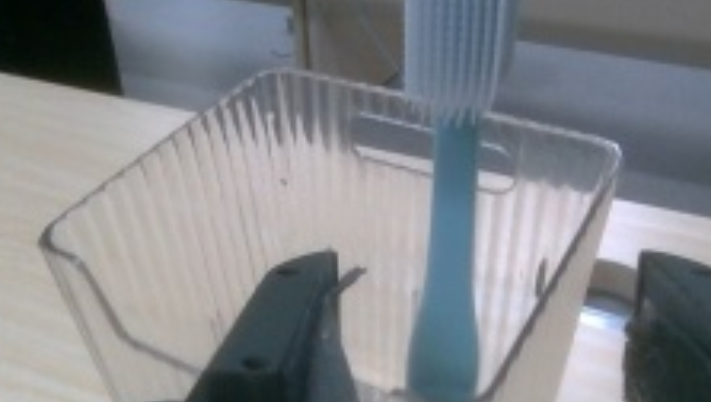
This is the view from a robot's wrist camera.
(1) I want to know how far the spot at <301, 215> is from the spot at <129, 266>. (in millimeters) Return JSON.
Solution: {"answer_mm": 66}
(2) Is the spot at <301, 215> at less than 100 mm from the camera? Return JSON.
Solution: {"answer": false}
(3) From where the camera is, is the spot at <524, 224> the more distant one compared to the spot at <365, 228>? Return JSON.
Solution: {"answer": false}
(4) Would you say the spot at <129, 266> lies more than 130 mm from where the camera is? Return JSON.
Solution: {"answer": true}
